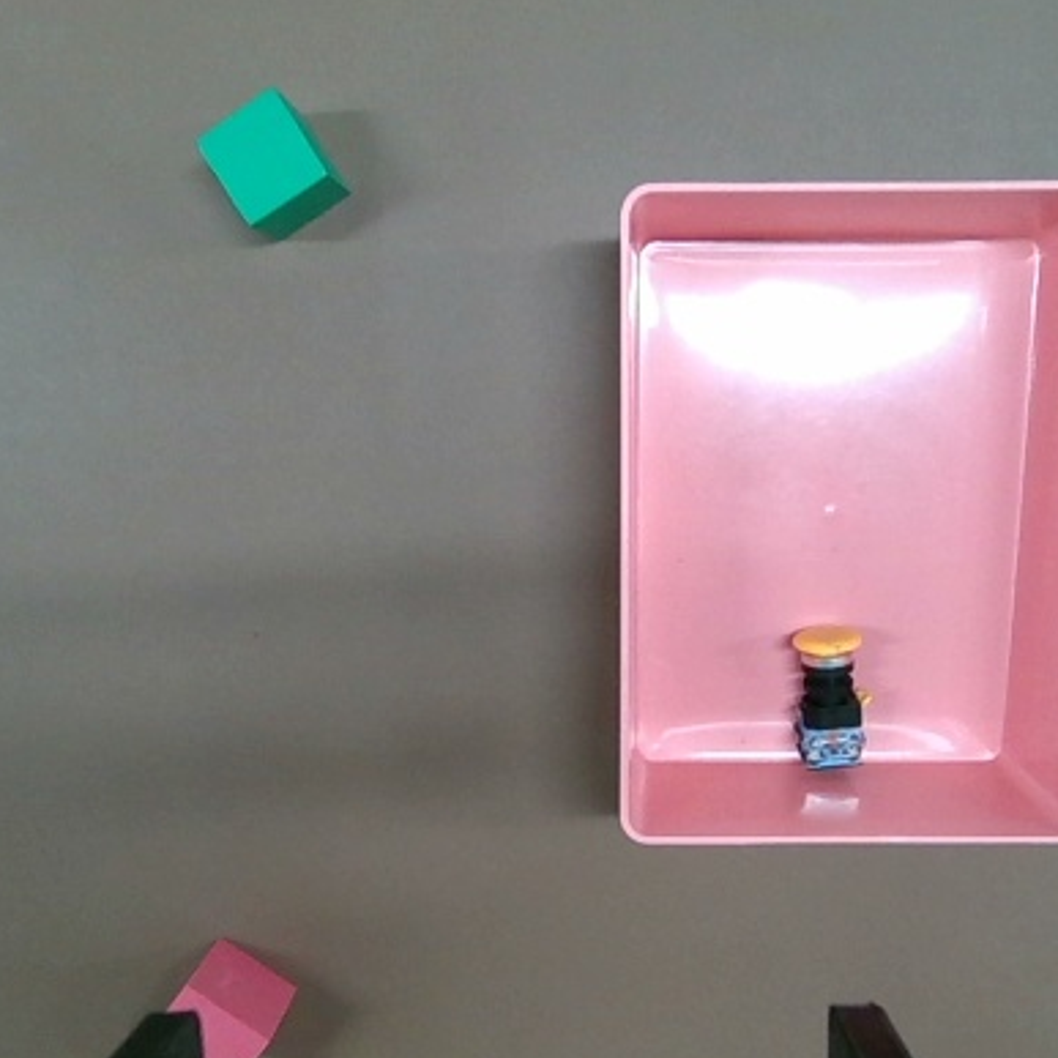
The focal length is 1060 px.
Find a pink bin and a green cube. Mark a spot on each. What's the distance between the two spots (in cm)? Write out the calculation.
Pink bin: pixel (884, 373), depth ≈ 58.8 cm
Green cube: pixel (263, 154), depth ≈ 52.7 cm
Gap in the image plane ≈ 34.1 cm
Depth gap = 58.8 - 52.7 = 6.1 cm
Distance = √(gap in the image plane² + depth gap²) = √(34.1² + 6.1²) = 34.6 cm
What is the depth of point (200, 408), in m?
0.604
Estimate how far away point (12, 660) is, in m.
0.640
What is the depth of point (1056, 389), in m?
0.559
